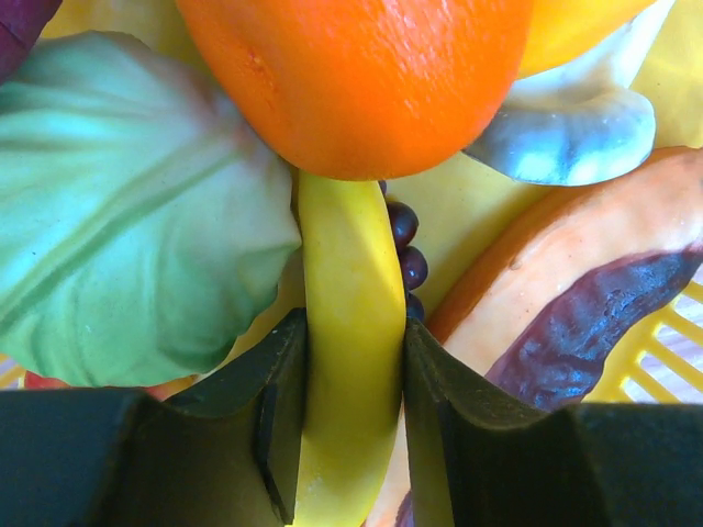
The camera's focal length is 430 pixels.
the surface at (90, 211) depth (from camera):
9.2 cm
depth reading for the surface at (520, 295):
16.3 cm
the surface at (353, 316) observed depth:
11.7 cm
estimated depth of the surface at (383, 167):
8.8 cm
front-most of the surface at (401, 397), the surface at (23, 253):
the surface at (23, 253)
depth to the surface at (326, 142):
8.5 cm
